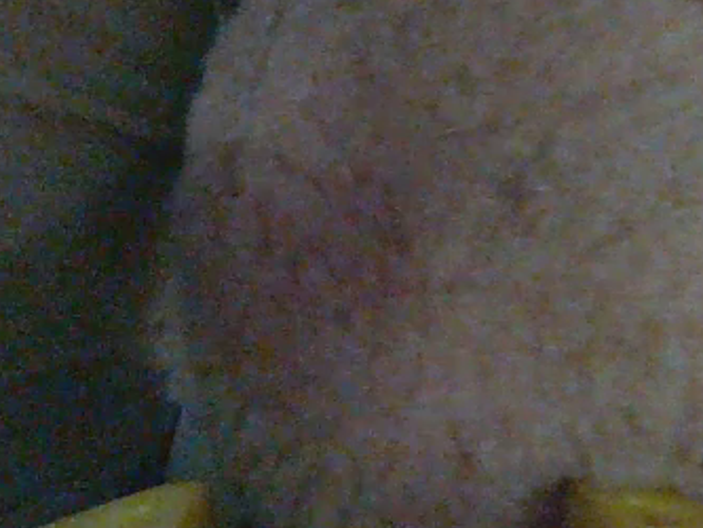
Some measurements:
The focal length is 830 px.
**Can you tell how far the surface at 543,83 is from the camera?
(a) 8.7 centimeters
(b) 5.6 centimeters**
a

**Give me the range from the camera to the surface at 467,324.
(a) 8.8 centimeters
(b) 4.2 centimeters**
a

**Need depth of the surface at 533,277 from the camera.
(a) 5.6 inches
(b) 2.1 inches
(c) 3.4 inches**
c

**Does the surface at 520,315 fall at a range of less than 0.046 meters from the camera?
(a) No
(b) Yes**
a

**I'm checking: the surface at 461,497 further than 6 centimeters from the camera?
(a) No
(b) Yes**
b

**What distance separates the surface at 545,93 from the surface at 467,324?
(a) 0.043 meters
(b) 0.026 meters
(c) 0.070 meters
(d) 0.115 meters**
b

